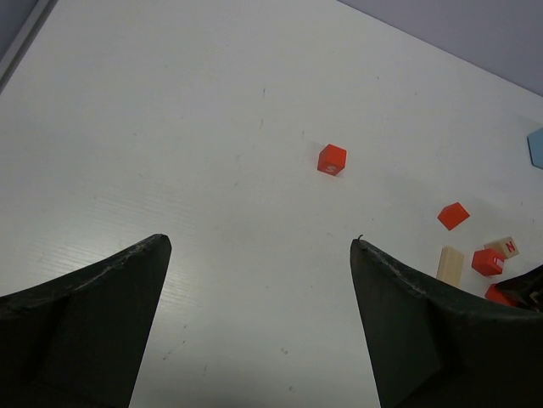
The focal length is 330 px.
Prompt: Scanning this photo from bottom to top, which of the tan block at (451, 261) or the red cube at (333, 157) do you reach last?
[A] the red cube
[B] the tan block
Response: A

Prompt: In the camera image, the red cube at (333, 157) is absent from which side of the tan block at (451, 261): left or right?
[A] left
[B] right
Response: B

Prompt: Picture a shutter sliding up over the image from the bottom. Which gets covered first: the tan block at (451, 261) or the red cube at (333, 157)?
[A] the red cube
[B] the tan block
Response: B

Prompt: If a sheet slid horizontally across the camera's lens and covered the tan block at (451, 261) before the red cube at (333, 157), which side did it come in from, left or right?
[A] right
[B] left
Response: A

